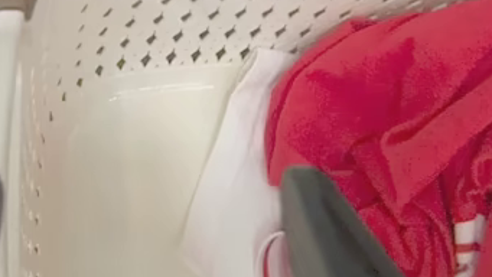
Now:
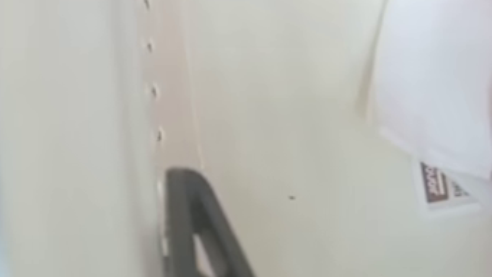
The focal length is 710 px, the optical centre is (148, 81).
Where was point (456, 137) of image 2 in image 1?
[234, 274]
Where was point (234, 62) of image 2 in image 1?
[97, 212]
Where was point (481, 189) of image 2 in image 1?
out of view
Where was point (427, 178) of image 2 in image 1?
out of view
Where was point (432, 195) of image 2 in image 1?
out of view
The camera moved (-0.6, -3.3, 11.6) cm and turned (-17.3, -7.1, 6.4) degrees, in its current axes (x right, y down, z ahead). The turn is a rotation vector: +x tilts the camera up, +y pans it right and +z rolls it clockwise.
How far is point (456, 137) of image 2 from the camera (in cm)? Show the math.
Same point in image 1: (234, 274)
Lens distortion: small
Corrected for the turn = (234, 274) rotated by (17.3, 7.1, -6.4) degrees = (330, 42)
Parallax in x = 330 - 456 = -126 px
Pixels from centre = 330 - 148 = 182 px
Depth = (focal length * move right - pixels from centre * move ahead) / parallax = (710 * (-0.6) - 182 * 11.6) / (-126) = (-426 - 2111.2) / (-126) = -2537.2 / (-126) = 20.1 cm
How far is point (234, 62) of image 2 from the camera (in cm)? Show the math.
Same point in image 1: (97, 212)
Lens distortion: small
Corrected for the turn = (97, 212) rotated by (17.3, 7.1, -6.4) degrees = (188, -4)
Parallax in y = -4 - 62 = -66 px
Pixels from centre = -4 - 81 = -85 px
Depth = (focal length * move down - pixels from centre * move ahead) / parallax = (710 * (-3.3) - (-85) * 11.6) / (-66) = (-2343 - (-986)) / (-66) = -1357 / (-66) = 20.6 cm
